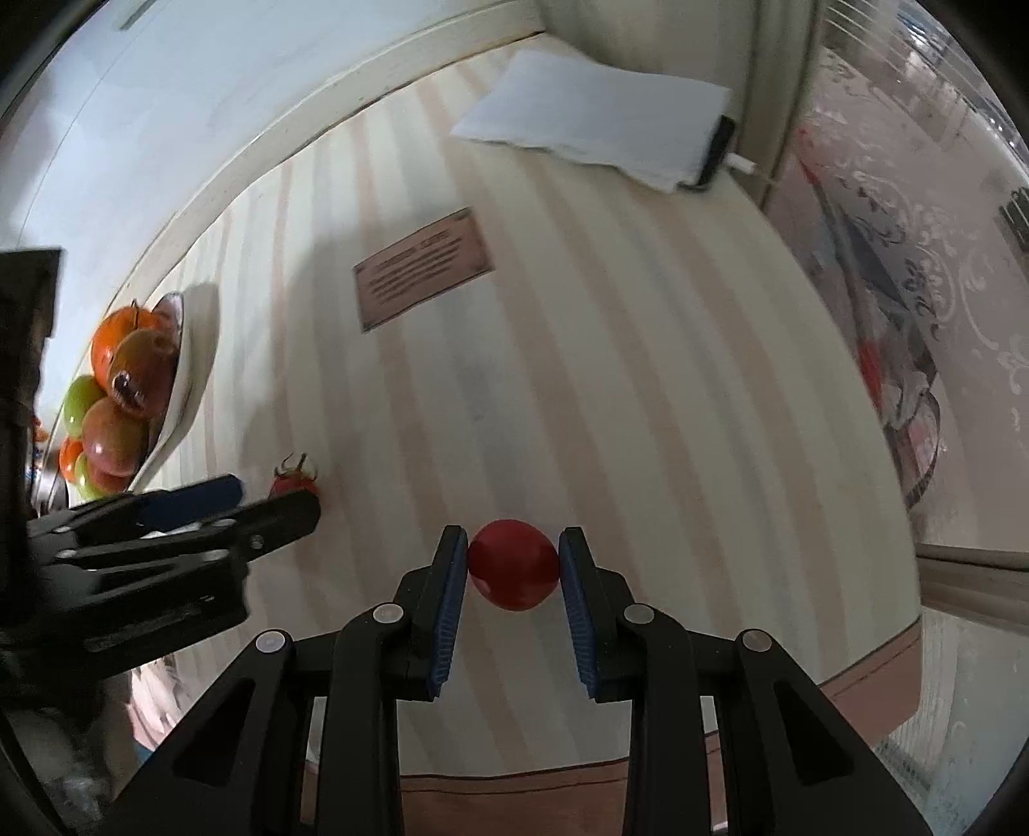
[INFO] estimated depth of the small red fruit at (512, 561): 4.4 inches
[INFO] the small red fruit at (512, 561) physical width: 1.0 inches
[INFO] distance from camera to the white paper at (648, 126): 6.2 inches
[INFO] the white paper at (648, 126) → the small red fruit at (512, 561) length: 8.8 inches
